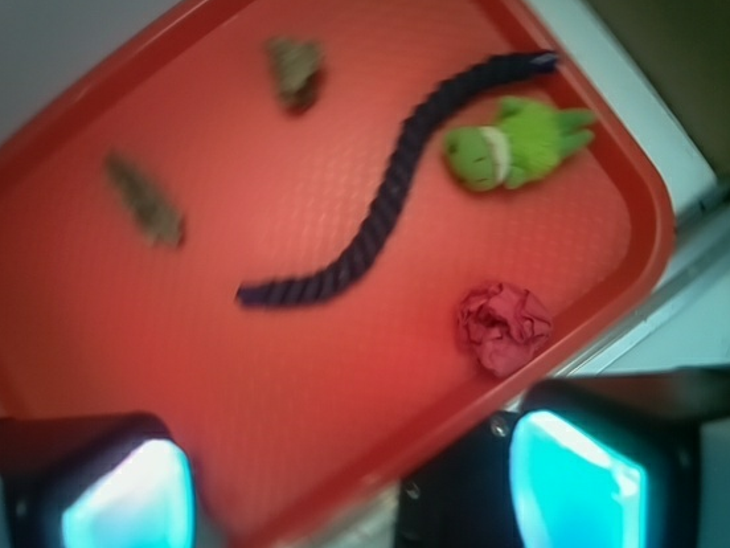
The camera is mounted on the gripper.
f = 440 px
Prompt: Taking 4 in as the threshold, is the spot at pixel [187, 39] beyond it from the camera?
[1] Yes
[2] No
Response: [1]

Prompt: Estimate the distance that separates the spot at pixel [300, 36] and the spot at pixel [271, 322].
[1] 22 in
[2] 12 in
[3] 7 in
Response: [3]

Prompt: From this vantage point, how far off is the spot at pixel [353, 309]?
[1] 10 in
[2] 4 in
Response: [1]

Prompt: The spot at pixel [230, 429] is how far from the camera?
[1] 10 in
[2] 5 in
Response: [1]

